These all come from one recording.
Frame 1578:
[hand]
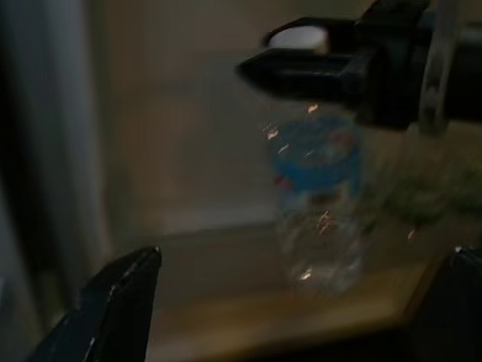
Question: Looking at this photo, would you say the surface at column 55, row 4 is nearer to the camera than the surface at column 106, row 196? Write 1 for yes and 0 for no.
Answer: 1

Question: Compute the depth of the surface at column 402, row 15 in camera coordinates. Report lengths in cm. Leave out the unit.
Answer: 26.8

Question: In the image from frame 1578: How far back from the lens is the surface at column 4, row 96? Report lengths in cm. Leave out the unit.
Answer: 42.8

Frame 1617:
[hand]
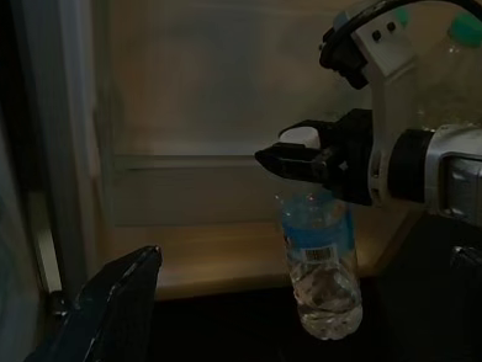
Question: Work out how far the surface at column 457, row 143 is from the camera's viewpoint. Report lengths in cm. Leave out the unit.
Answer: 30.6

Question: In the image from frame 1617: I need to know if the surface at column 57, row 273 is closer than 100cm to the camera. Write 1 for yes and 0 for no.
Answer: 1

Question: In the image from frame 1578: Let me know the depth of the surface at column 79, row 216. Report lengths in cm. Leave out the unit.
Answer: 48.6

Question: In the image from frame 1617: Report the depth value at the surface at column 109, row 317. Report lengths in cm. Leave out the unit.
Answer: 7.7

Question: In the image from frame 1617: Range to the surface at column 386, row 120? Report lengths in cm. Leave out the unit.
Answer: 32.2

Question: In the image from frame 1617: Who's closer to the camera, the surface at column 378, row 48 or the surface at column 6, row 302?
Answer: surface at column 378, row 48

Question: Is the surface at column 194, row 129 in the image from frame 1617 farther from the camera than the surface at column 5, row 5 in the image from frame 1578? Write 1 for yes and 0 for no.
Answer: 1

